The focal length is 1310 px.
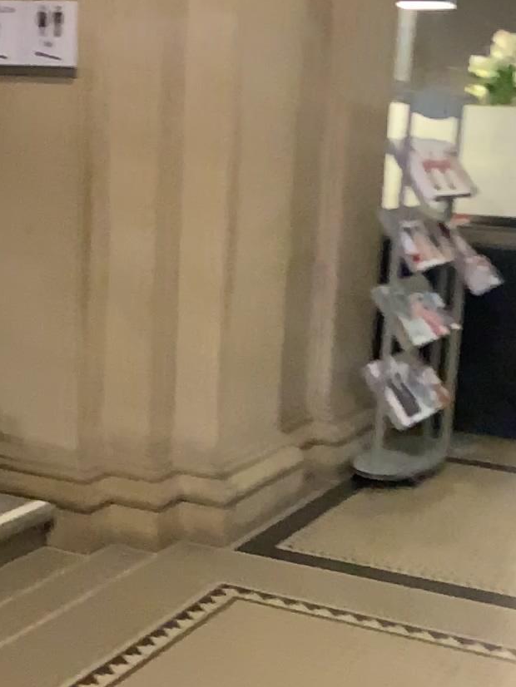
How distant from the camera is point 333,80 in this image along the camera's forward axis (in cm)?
495

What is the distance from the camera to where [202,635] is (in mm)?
3812

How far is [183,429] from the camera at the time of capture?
183 inches

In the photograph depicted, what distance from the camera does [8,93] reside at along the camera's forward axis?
439 centimetres

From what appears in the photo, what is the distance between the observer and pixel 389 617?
4065mm

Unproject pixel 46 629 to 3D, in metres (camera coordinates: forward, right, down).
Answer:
(3.76, -0.62, 0.84)

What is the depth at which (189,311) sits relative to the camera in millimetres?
4590

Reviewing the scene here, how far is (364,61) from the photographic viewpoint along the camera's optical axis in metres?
4.99

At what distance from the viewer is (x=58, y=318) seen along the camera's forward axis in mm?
4515

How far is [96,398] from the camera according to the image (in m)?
4.59
